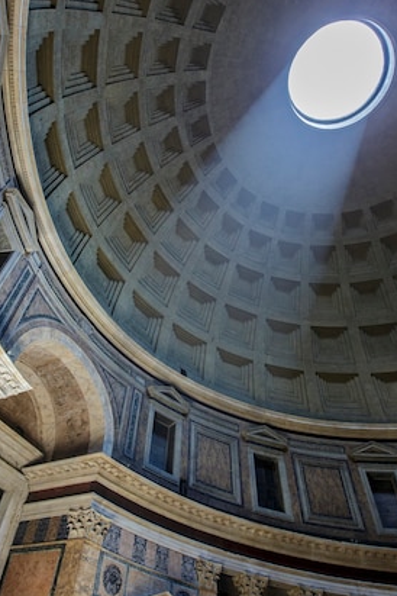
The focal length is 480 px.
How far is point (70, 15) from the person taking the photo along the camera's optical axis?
1158cm

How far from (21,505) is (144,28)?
14027mm

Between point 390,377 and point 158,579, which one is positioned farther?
point 390,377

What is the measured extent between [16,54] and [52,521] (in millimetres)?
10744

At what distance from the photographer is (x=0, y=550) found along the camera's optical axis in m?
11.9

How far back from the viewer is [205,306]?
63.9ft

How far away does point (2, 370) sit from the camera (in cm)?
922

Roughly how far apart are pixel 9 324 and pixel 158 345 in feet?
23.7

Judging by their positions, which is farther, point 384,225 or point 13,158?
point 384,225

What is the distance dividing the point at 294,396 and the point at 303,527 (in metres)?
5.11

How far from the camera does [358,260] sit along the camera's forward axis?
70.3 feet

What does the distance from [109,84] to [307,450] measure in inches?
550

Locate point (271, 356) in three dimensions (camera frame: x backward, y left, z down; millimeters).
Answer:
(-19918, -2931, 2325)

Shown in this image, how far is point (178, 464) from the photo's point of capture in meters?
14.5

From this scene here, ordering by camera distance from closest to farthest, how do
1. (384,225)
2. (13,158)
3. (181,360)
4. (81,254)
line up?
(13,158)
(81,254)
(181,360)
(384,225)

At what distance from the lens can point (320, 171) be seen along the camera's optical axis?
68.3 ft

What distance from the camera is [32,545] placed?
38.1 ft

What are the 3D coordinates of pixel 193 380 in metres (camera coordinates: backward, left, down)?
(-16.77, 0.21, 2.84)

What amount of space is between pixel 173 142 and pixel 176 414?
9.60m

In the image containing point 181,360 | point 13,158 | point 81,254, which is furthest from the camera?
point 181,360

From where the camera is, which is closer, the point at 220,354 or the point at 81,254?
the point at 81,254

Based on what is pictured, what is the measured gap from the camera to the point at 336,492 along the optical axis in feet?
54.9

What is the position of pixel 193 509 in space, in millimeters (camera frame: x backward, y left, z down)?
(-13416, 173, 5763)
